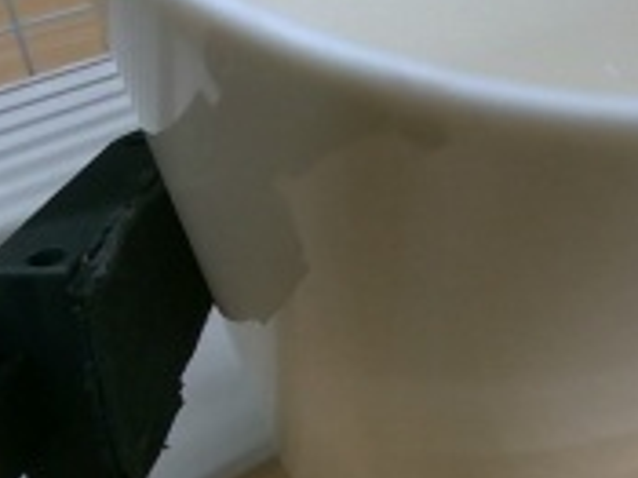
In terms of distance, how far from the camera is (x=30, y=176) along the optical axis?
0.24m

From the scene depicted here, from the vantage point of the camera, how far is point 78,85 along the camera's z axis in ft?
0.86

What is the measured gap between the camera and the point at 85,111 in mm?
255

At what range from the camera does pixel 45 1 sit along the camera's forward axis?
12.65 inches

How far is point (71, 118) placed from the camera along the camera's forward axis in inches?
9.94

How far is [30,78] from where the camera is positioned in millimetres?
265
